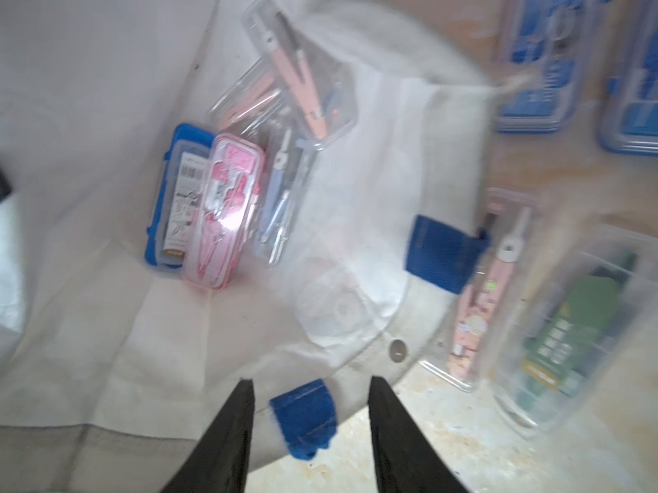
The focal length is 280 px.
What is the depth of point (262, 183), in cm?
28.0
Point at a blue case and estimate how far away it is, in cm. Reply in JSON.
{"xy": [191, 137], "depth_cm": 27.3}
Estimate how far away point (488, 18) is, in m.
0.232
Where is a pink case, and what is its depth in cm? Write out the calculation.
Pixel: (227, 201)
Opposite edges: (204, 287), (243, 140)
Span in the image = √((243 − 204)² + (287 − 140)²) = 152 px
Actual span ≈ 15.2 cm
Depth = focal length × actual span / span in the image = 280 × 15.2 / 152 = 28.0 cm
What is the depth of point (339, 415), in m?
0.178
